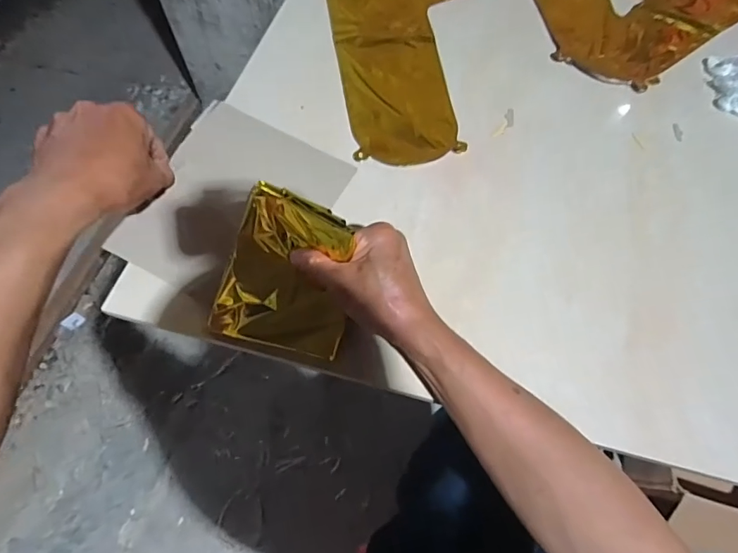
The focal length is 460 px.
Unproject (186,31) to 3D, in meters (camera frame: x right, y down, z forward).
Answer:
(-0.502, -0.684, 1.321)

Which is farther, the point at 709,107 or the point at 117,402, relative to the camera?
the point at 117,402

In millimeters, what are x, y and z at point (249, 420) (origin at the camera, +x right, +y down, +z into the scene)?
(-294, 362, 1176)

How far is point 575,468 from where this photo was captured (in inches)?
12.14

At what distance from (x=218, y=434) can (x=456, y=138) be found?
3.222 ft

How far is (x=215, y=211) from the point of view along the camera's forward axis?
0.447 metres

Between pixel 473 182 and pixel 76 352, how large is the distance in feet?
4.013

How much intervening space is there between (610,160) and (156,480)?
47.13 inches

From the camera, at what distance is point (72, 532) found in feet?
3.633

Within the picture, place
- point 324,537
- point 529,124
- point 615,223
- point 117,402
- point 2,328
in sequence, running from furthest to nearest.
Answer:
1. point 117,402
2. point 324,537
3. point 529,124
4. point 615,223
5. point 2,328

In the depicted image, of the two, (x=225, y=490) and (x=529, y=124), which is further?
(x=225, y=490)

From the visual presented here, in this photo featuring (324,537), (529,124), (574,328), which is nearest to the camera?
(574,328)

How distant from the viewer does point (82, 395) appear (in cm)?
124.0

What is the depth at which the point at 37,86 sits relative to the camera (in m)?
1.927

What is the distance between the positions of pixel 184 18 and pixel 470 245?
1.226 meters

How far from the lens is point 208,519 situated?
1092 millimetres

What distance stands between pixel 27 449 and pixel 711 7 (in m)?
1.666

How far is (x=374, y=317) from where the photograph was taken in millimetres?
361

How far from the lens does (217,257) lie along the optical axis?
0.434 metres

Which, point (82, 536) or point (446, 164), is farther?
point (82, 536)

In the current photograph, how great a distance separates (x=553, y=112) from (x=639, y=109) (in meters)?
0.111

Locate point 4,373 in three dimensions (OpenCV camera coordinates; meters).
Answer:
(-0.215, 0.058, 0.292)

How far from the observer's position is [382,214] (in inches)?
18.53
